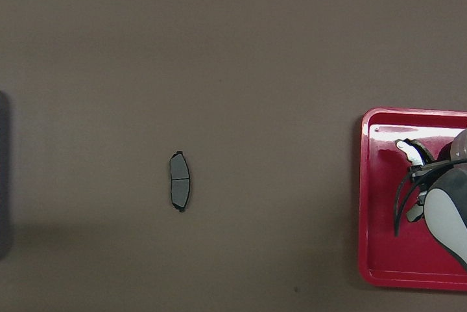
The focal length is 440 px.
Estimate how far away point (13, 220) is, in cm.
84.2
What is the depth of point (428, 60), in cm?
88.1
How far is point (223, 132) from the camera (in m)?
0.874
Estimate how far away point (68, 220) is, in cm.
84.9
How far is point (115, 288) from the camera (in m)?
0.837
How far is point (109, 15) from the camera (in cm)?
88.9
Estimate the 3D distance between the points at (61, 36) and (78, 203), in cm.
33.6
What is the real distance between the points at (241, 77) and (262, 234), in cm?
31.1
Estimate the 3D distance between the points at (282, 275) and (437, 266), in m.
0.293
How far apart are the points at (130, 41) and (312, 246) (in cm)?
53.6
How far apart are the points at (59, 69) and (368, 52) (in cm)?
61.6
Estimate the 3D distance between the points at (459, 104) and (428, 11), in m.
0.198
